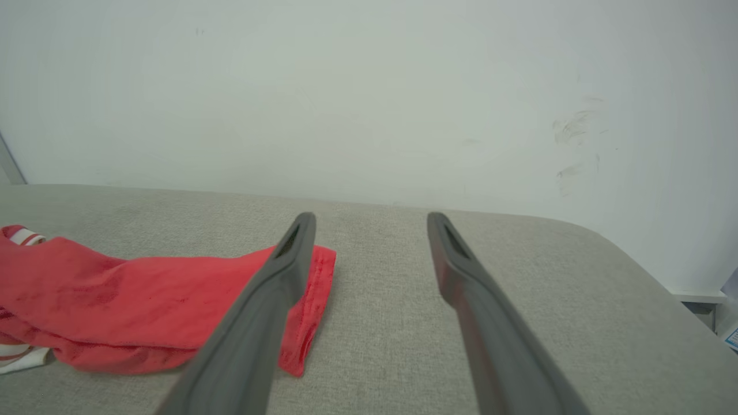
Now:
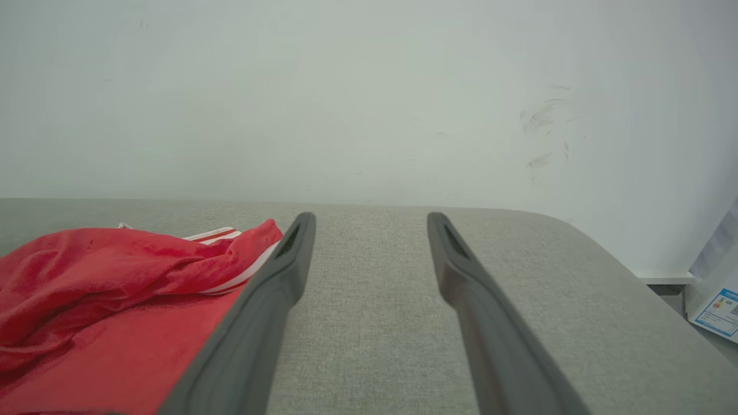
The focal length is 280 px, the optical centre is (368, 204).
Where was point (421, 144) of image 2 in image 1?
[453, 150]
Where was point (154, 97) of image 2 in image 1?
[206, 99]
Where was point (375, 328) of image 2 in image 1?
[415, 315]
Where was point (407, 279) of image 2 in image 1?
hidden
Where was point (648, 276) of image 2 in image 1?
[680, 293]
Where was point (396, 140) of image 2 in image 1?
[429, 145]
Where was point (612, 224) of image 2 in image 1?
[642, 237]
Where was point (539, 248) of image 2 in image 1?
[569, 254]
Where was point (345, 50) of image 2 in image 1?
[385, 59]
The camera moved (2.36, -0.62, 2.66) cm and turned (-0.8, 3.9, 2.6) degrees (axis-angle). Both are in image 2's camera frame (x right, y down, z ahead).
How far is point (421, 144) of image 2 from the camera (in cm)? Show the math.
Match in image 1: (453, 150)
Lens distortion: small
Corrected for the turn = (453, 150) rotated by (0.8, -3.9, -2.6) degrees = (430, 144)
Shift in x = 430 − 421 = 9 px, too small to triangulate
Depth by eye ≈ 56.3 cm
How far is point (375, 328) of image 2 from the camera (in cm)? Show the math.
Match in image 1: (415, 315)
Lens distortion: small
Corrected for the turn = (415, 315) rotated by (0.8, -3.9, -2.6) degrees = (400, 308)
Shift in x = 400 − 375 = 25 px
Pixels from centre = 400 − 368 = 32 px
Depth = (focal length × move right − pixels from centre × move ahead) / shift = (280 × 2.36 − 32 × 2.66) / 25 = (660.8 − 85.12) / 25 = 575.68 / 25 = 23.0 cm
